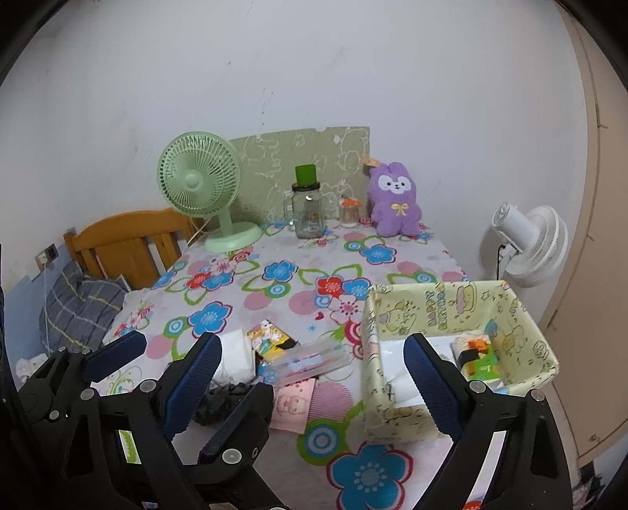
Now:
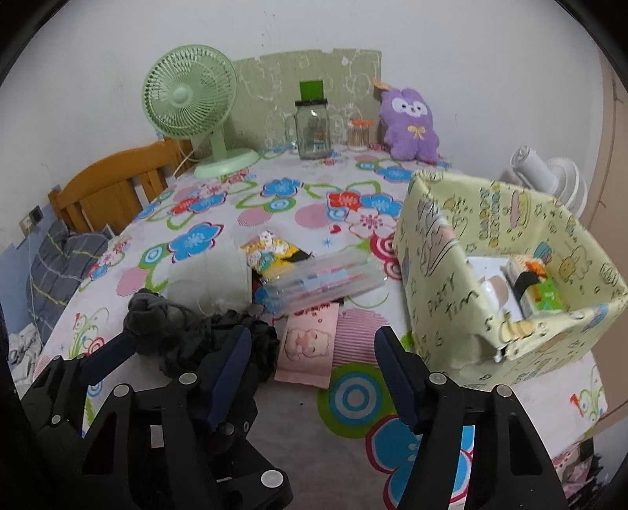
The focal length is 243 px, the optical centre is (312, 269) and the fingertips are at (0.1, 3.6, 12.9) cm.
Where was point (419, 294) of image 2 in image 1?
[364, 378]
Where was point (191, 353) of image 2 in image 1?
[216, 410]
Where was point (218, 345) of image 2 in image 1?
[233, 405]
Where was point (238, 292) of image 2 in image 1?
[245, 369]
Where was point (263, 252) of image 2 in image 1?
[263, 338]
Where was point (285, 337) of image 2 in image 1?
[277, 400]
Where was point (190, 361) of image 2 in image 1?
[214, 414]
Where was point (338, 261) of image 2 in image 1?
[316, 349]
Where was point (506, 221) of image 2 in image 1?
[452, 310]
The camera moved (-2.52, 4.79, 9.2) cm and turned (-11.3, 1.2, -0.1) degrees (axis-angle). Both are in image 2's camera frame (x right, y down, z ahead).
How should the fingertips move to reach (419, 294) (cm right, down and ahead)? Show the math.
Same point in image 1: (364, 378)
Lens distortion: small
With the camera's turn undone = (364, 378) rotated by (11.3, -1.2, 0.1) degrees = (355, 324)
Shift in x = 355 - 419 = -64 px
Pixels from centre = 355 - 312 = 43 px
Depth = (focal length * move right - pixels from centre * move ahead) / shift = (243 * (-2.52) - 43 * 9.2) / (-64) = (-612.36 - 395.6) / (-64) = -1007.96 / (-64) = 15.7 cm
Right of the camera ~ 7.5 cm
Down from the camera ~ 1.8 cm
Offset = (right, down, depth) - fingertips = (7.5, 1.8, 15.7) - (0.1, 3.6, 12.9) = (7.4, -1.8, 2.8) cm
Between the fingers? no
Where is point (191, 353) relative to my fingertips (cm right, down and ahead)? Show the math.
Same point in image 1: (216, 410)
Lens distortion: too large to triangulate
Estimated depth ~ 14.2 cm
Right of the camera ~ -8.2 cm
Down from the camera ~ 5.7 cm
Offset = (right, down, depth) - fingertips = (-8.2, 5.7, 14.2) - (0.1, 3.6, 12.9) = (-8.3, 2.1, 1.3) cm
Between the fingers? no
